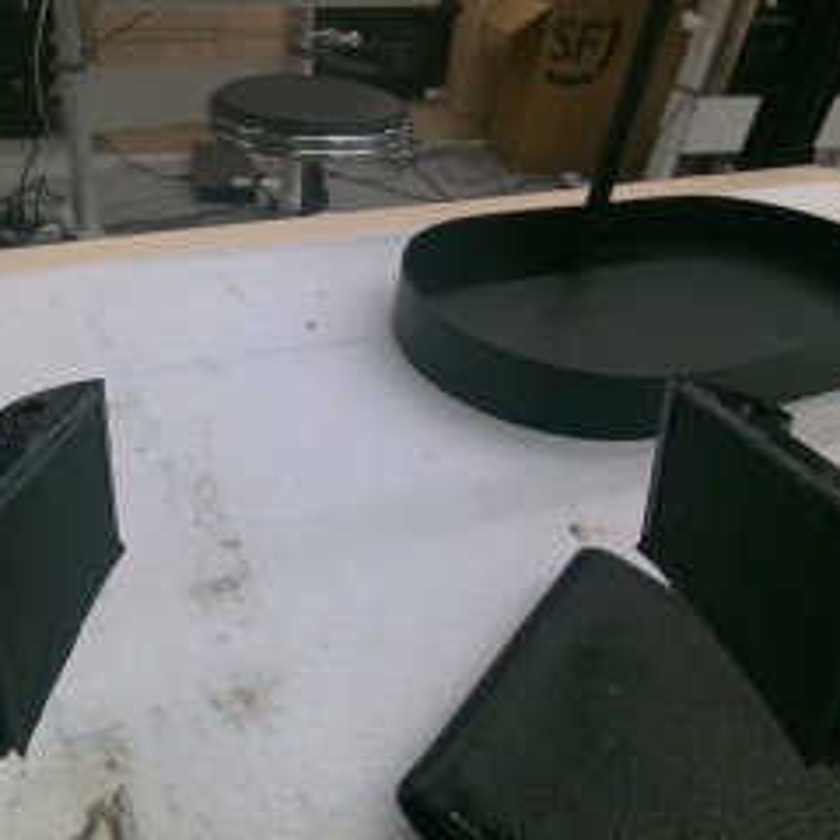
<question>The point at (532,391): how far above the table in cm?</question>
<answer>1.8 cm.</answer>
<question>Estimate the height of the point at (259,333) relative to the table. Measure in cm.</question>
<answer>0.0 cm.</answer>
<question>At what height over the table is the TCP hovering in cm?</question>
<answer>10.2 cm.</answer>
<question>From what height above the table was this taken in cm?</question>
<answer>17.4 cm.</answer>
